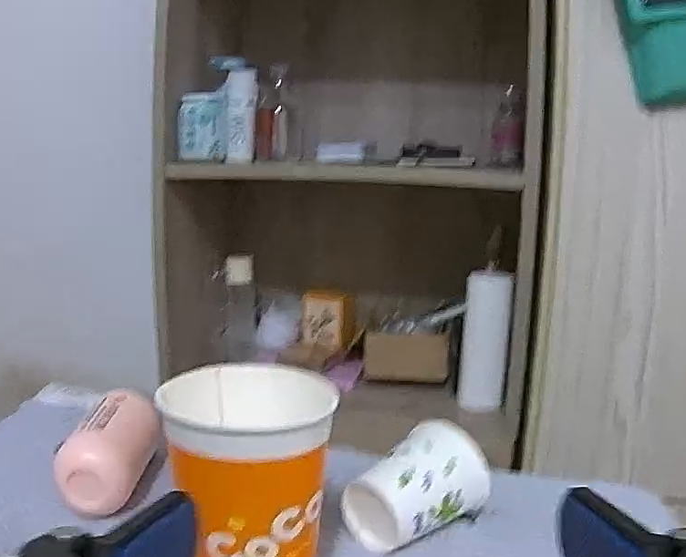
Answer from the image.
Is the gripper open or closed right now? The gripper is open, with its two dark fingertips spread wide apart.
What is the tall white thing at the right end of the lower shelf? A white cylinder, like a paper roll
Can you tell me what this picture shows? A robot gripper's view of a cloth-covered surface holding an orange and white cup, a tipped-over white cup with a leafy pattern and a pink bottle lying on its side, with a wooden shelf unit of assorted items behind.
camera to the point at [258, 254] longer than camera to the point at [671, 194]? yes
distance the white floral cup at [417, 487] and the point at [98, 366] Approximately 1131 mm.
